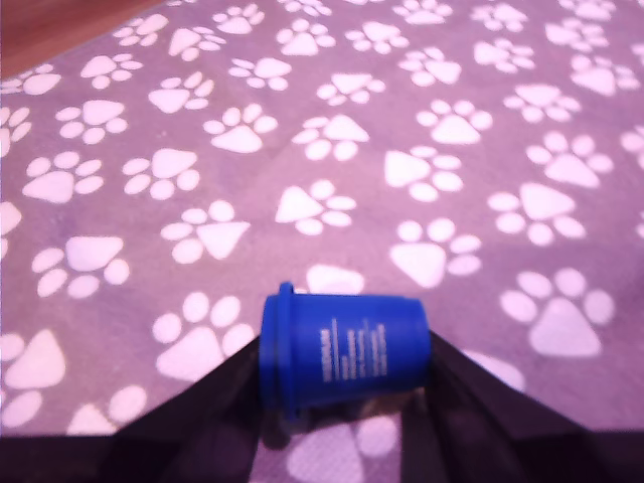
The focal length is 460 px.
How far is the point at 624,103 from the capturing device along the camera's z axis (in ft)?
0.792

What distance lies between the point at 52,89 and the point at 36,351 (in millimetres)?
187

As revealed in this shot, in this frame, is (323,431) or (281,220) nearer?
(323,431)

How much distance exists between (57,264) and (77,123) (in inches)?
4.03

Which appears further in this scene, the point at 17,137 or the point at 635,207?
the point at 17,137

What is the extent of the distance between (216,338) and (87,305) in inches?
2.21

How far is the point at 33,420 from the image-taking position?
0.502ft

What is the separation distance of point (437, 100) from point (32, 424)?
0.235 meters

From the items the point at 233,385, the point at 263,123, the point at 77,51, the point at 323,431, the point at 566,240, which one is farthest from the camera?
the point at 77,51

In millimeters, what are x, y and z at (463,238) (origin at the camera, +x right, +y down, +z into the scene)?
(59, -1, 191)

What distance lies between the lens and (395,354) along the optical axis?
4.48 inches

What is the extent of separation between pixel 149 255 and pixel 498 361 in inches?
5.64

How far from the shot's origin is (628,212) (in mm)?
194

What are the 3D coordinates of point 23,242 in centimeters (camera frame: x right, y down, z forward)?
(-13.2, 0.0, 20.4)

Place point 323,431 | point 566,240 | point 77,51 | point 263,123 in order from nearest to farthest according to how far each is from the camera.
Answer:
point 323,431 → point 566,240 → point 263,123 → point 77,51

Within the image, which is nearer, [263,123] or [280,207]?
[280,207]

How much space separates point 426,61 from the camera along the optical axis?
0.278 metres

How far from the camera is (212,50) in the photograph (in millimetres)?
299

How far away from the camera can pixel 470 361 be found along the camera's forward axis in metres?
0.108

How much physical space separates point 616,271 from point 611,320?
2.3cm

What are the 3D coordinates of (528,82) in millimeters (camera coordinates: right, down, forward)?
(117, -90, 259)

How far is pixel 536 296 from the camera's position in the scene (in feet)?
0.558

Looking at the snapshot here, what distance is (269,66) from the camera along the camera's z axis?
0.284m
